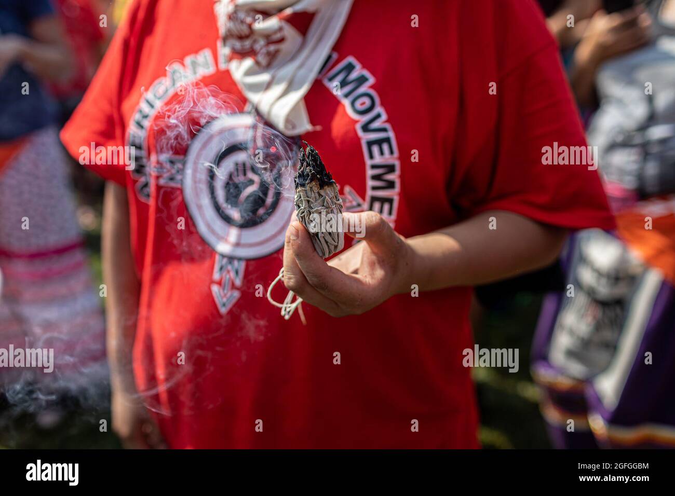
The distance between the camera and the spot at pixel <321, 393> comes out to 1028mm.
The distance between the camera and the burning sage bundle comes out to 838mm.
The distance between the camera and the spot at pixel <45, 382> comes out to 1132mm.
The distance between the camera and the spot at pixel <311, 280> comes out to 861mm.
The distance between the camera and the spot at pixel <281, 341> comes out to 1007mm.
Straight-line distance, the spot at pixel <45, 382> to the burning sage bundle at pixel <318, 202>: 463mm.
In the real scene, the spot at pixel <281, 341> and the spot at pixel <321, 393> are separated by 70mm, point to point.
